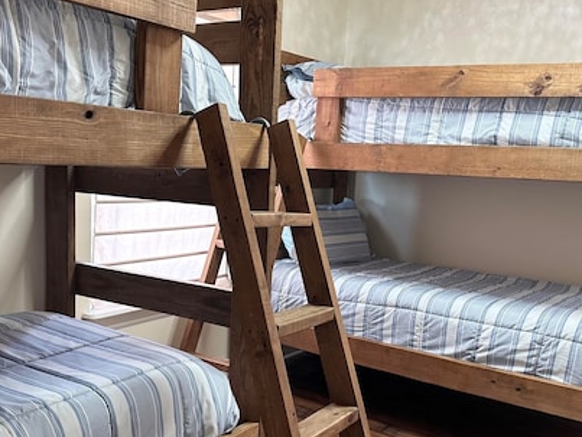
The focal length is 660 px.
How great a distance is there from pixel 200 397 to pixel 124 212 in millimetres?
1326

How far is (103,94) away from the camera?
1.35 meters

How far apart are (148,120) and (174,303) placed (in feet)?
2.76

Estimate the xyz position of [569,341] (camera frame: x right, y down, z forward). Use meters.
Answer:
(1.00, 0.44, 2.34)

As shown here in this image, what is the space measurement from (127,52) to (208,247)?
1.84 m

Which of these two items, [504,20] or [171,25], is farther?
[504,20]

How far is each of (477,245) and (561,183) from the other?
52 centimetres

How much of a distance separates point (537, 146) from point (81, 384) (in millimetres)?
1870

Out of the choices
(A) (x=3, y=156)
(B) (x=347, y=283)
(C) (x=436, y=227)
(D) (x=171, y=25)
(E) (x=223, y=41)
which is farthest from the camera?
(C) (x=436, y=227)

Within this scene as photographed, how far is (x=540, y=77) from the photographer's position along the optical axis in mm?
2462

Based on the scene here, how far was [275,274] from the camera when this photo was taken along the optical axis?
306 cm

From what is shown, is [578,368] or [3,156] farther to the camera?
[578,368]

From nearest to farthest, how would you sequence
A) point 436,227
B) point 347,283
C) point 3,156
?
point 3,156
point 347,283
point 436,227

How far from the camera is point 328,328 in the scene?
5.48 ft

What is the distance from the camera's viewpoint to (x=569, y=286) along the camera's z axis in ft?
10.2

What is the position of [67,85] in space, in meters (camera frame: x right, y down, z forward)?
(-0.43, -0.25, 1.28)

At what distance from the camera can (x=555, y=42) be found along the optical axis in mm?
3251

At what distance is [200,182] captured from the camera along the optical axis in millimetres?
2079

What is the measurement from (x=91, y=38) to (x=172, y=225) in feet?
5.66

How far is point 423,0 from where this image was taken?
3.61 meters

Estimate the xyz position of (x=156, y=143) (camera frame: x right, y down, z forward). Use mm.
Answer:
(-288, -160, 1425)

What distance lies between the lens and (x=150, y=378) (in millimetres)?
1532
